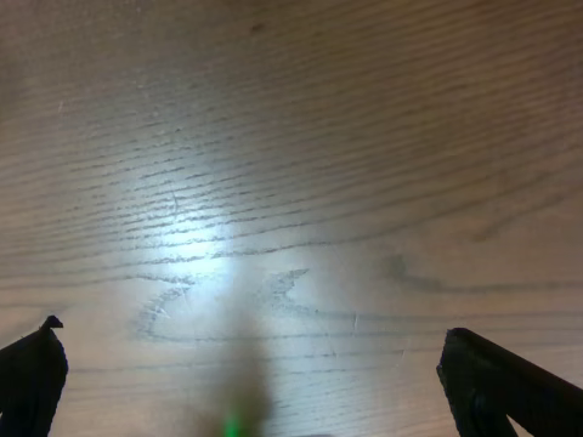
the spot at (x=169, y=362) or the spot at (x=122, y=192) nearer camera	The spot at (x=122, y=192)
estimated depth of the spot at (x=235, y=351)	10.9 inches
estimated depth of the spot at (x=96, y=288)	9.6 inches
the spot at (x=97, y=32) depth from viewpoint	6.9 inches
camera range to the spot at (x=230, y=123)	7.9 inches
measured depth of the spot at (x=227, y=398)	11.8 inches
direct distance the spot at (x=97, y=32)–the spot at (x=230, y=123)	3.0 inches
